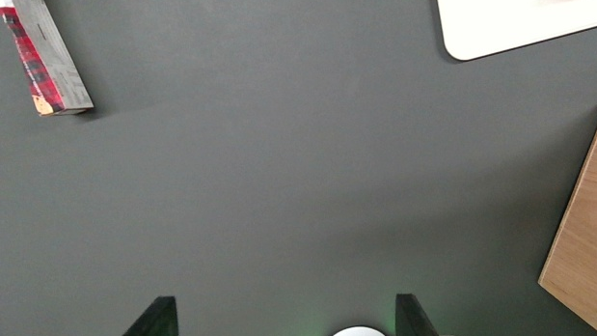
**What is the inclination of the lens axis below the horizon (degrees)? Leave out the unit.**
77

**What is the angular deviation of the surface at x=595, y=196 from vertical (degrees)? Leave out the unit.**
0

